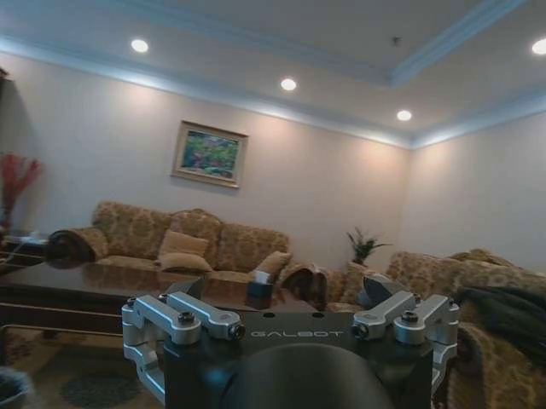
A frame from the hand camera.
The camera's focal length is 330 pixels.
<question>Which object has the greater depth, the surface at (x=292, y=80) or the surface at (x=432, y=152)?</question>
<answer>The surface at (x=432, y=152)</answer>
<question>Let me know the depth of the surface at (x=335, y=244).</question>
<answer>About 4.37m</answer>
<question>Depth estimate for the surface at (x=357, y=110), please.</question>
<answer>About 4.22m</answer>
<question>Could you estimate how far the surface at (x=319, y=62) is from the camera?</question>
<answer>About 3.22m</answer>
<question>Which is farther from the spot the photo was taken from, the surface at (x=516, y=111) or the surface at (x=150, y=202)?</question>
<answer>The surface at (x=150, y=202)</answer>
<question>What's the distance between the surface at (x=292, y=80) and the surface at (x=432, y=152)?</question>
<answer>About 2.06m</answer>
